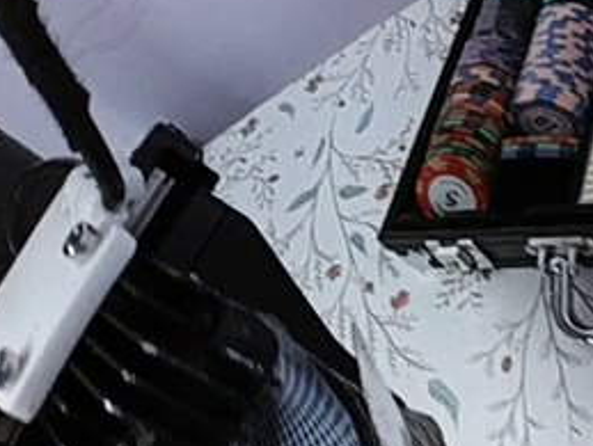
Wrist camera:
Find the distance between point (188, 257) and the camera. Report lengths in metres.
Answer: Point (188, 257) sits about 0.189 metres away.
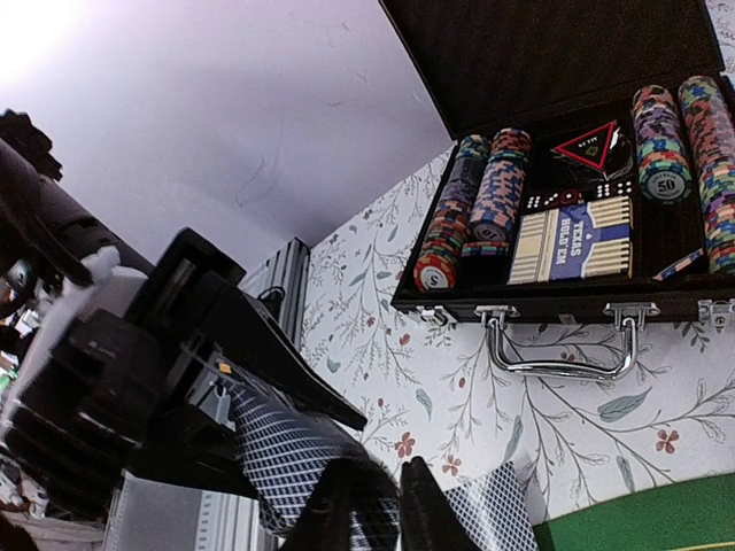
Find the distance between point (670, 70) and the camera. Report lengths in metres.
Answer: Point (670, 70) sits about 0.234 metres away.
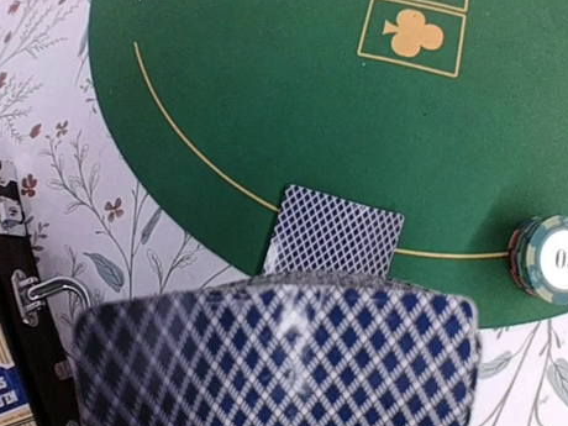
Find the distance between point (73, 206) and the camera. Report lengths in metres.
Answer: Point (73, 206) sits about 0.244 metres away.
